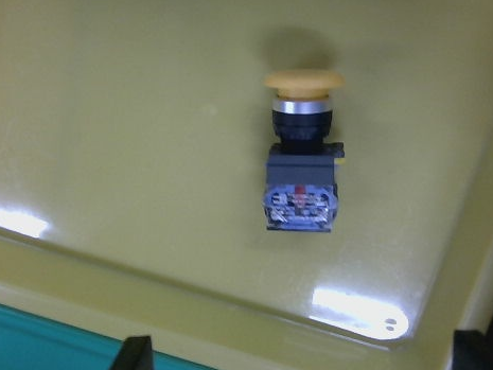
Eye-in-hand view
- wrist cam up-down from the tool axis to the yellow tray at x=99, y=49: 109 millimeters up.
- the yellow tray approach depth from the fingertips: 120 millimeters.
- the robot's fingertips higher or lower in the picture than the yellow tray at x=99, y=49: Lower.
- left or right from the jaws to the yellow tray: Left.
